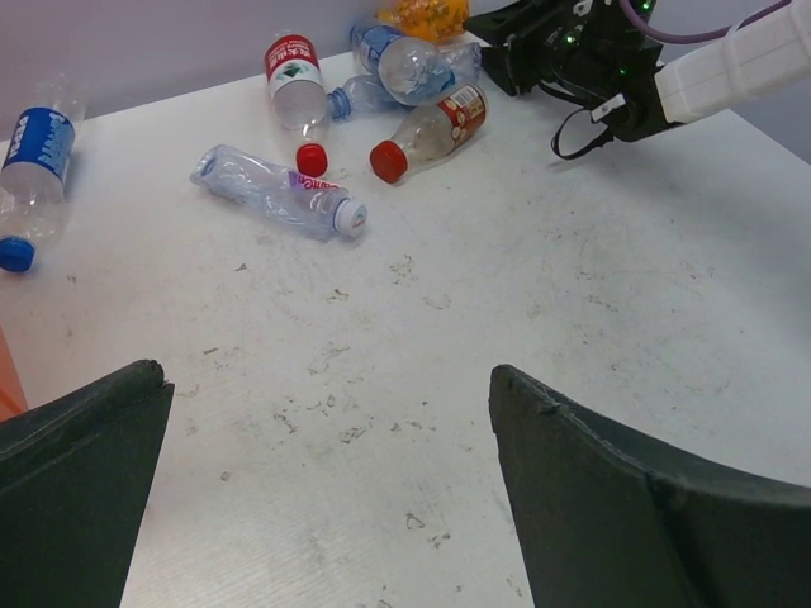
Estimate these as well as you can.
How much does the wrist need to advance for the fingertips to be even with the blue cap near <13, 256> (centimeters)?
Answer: approx. 25.5 cm
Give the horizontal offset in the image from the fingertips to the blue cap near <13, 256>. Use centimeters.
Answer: left 28.9 cm
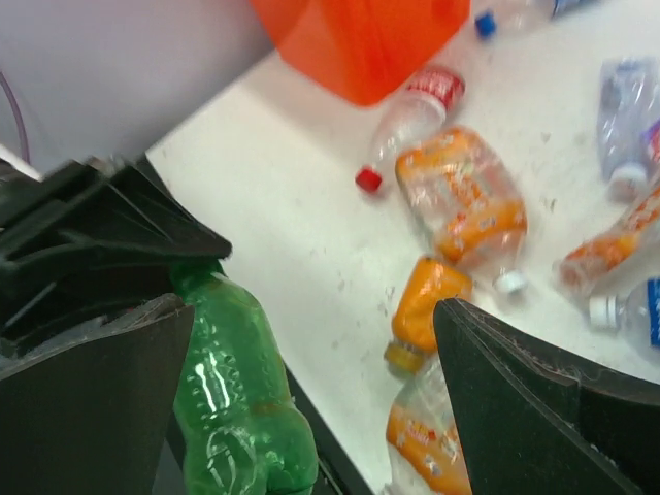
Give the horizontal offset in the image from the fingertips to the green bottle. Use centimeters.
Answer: left 2.6 cm
